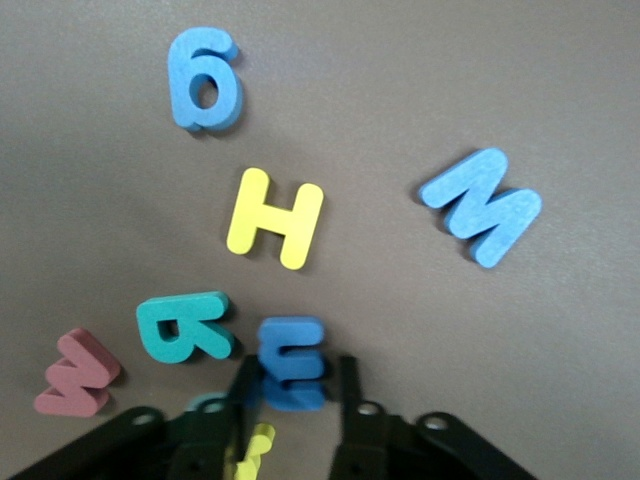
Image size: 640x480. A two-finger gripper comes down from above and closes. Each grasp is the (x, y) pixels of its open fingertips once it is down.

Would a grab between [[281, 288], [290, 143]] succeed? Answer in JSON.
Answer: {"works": true}

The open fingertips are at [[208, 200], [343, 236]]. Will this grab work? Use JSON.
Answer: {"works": true}

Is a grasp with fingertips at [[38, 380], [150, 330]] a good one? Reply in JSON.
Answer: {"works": false, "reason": "slips"}

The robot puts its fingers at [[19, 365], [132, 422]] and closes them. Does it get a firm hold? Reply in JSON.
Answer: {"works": true}

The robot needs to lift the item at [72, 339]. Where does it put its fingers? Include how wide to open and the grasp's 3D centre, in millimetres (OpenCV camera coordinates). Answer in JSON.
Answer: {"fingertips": [[30, 353], [136, 403]], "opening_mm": 47, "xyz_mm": [-98, 55, 157]}

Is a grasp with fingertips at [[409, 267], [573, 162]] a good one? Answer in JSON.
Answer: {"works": true}

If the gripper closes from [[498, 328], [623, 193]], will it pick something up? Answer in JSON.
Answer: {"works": false, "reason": "misses"}

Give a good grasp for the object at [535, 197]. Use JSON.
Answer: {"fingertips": [[417, 270], [549, 138]]}

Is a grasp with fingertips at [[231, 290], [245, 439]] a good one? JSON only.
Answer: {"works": false, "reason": "blocked"}

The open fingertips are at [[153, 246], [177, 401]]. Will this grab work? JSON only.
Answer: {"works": true}

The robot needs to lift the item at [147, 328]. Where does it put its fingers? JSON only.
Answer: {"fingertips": [[177, 265], [199, 380]]}

